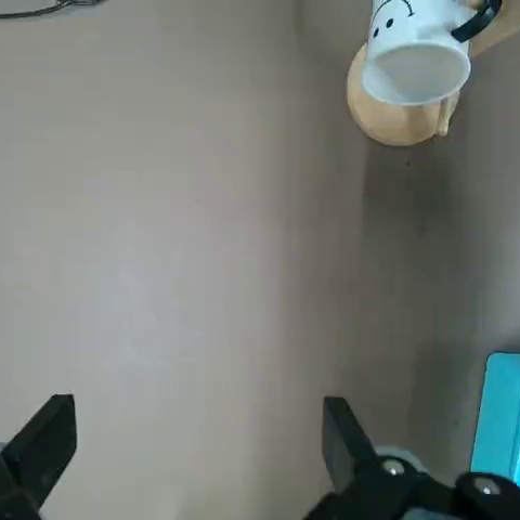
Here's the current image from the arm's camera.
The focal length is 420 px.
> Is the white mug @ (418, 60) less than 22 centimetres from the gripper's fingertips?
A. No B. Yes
A. No
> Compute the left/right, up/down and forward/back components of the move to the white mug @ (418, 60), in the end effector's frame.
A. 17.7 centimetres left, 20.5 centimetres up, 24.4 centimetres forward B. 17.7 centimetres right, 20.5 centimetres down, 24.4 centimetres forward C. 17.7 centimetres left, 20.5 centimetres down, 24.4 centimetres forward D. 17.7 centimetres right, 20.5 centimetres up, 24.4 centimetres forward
D. 17.7 centimetres right, 20.5 centimetres up, 24.4 centimetres forward
